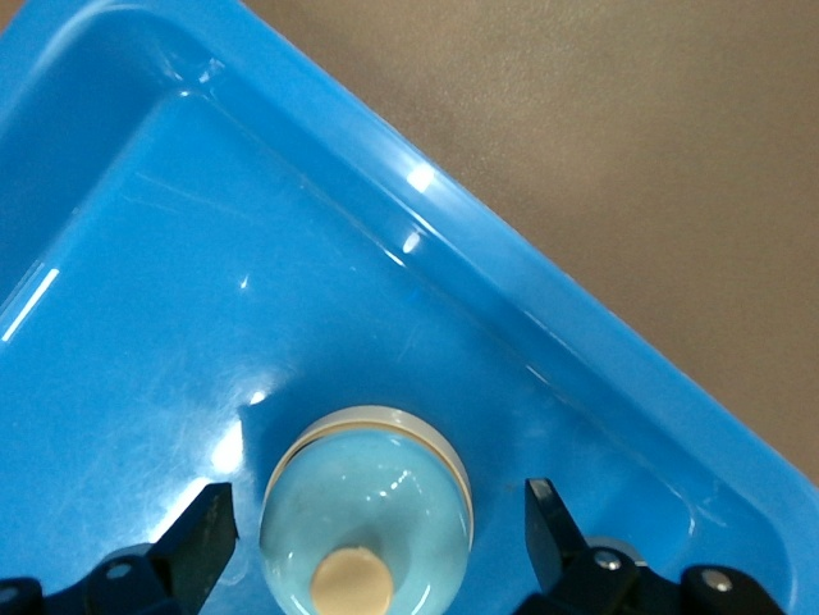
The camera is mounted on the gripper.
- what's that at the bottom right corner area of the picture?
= a black gripper finger with screws
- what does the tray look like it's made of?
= shiny blue plastic
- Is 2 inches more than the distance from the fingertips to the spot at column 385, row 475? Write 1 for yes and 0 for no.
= 1
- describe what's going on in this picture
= a shiny blue tray sits on a plain brown surface, with bright light reflecting off it. inside it is a round, glossy light blue object with a cream rim and a cream knob. black gripper fingers reach in on either side of it.
